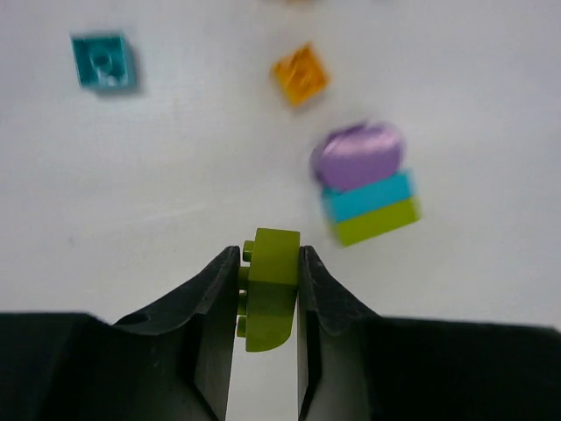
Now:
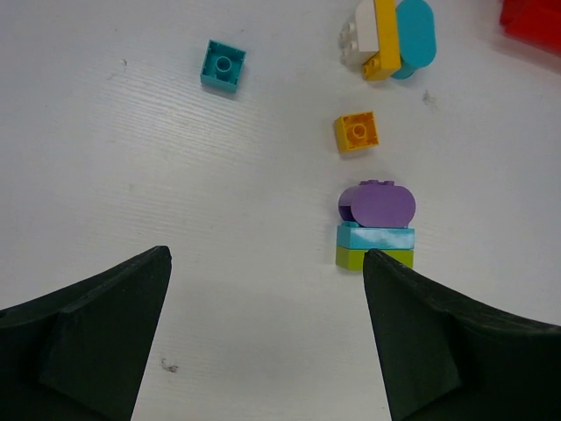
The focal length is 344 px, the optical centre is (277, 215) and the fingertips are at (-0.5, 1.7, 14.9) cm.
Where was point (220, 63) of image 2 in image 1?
[97, 59]
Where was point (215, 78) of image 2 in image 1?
[100, 81]
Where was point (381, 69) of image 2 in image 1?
out of view
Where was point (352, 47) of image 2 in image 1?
out of view
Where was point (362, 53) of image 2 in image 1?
out of view
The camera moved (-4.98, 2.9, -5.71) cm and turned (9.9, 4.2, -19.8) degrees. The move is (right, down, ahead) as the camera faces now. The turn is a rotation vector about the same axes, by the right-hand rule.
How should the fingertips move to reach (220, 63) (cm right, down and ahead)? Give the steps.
In image 1: (97, 59)
Lens distortion: small
With the camera's turn undone = (97, 59) rotated by (-9.9, -4.2, 19.8) degrees = (131, 69)
Shift in x = 131 - 220 = -89 px
Pixels from centre = 131 - 277 = -146 px
Depth = (focal length * move right - pixels from centre * move ahead) / shift = (344 * (-4.98) - (-146) * (-5.71)) / (-89) = (-1713.12 - 833.66) / (-89) = -2546.78 / (-89) = 28.6 cm
Right of the camera ~ -4.8 cm
Down from the camera ~ -12.8 cm
From the fingertips = (right, down, depth) - fingertips = (-4.8, -12.8, 28.6) - (-0.5, 1.7, 14.9) = (-4.3, -14.5, 13.7) cm
Between the fingers? no
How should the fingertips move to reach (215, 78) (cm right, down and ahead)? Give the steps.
In image 1: (100, 81)
Lens distortion: small
With the camera's turn undone = (100, 81) rotated by (-9.9, -4.2, 19.8) degrees = (125, 88)
Shift in x = 125 - 215 = -90 px
Pixels from centre = 125 - 277 = -152 px
Depth = (focal length * move right - pixels from centre * move ahead) / shift = (344 * (-4.98) - (-152) * (-5.71)) / (-90) = (-1713.12 - 867.92) / (-90) = -2581.04 / (-90) = 28.7 cm
Right of the camera = (x - centre x) * depth / focal length = (215 - 277) * 28.7 / 344 = -5.2 cm
Down from the camera = (y - centre y) * depth / focal length = (78 - 215) * 28.7 / 344 = -11.4 cm
From the fingertips = (right, down, depth) - fingertips = (-5.2, -11.4, 28.7) - (-0.5, 1.7, 14.9) = (-4.7, -13.1, 13.8) cm
Between the fingers? no
